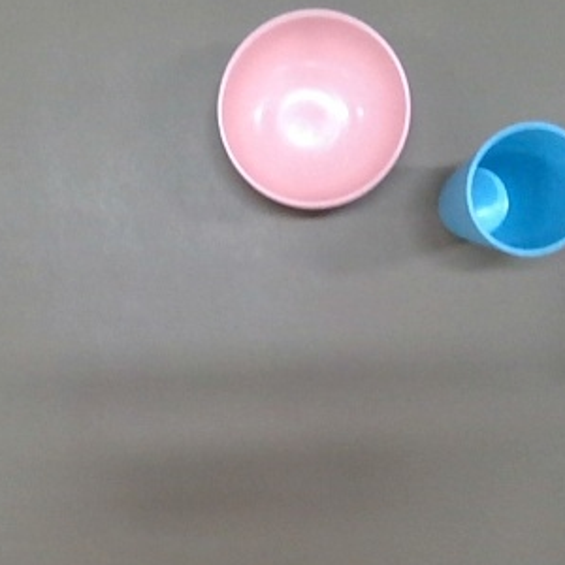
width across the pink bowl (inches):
5.3
